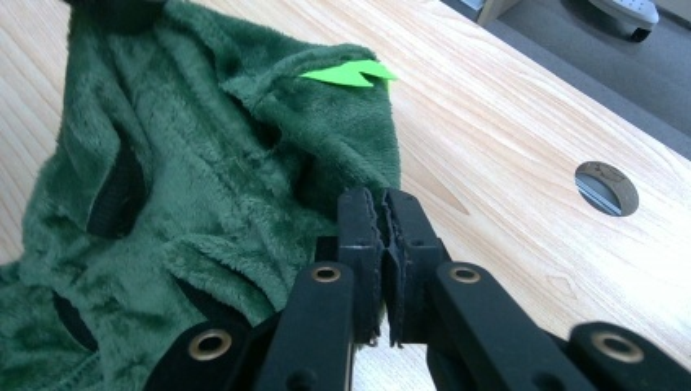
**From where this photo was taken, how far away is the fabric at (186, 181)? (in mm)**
119 millimetres

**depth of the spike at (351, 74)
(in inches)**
4.7 inches

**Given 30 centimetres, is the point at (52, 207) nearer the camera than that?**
yes

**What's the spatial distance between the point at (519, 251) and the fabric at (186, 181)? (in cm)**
21.0 centimetres

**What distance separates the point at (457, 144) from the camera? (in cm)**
27.6 centimetres

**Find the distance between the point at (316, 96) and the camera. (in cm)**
11.2 centimetres

